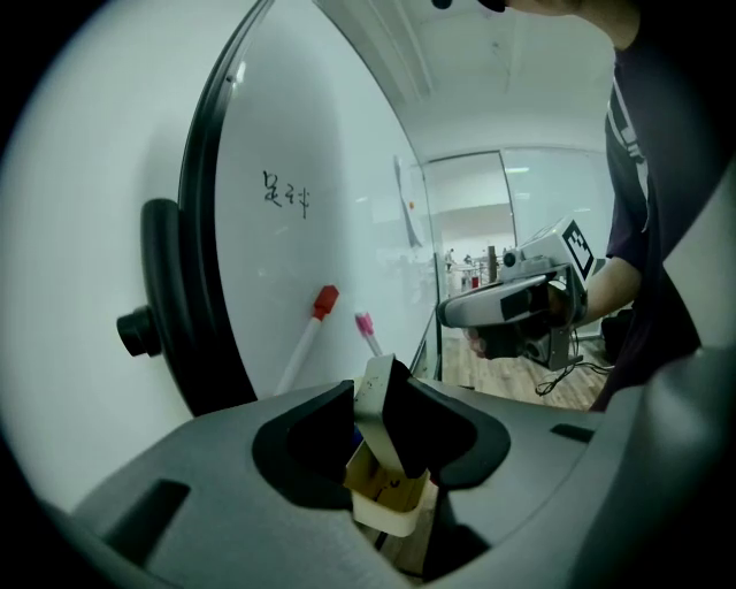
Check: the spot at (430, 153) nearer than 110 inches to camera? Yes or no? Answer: yes
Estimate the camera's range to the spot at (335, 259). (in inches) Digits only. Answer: 7.0
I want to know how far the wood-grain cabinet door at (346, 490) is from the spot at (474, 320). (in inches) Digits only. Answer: no wood-grain cabinet door in view
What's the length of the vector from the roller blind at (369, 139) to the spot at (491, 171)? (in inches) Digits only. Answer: no roller blind in this image
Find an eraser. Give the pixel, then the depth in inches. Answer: (373, 410), 3.2 inches
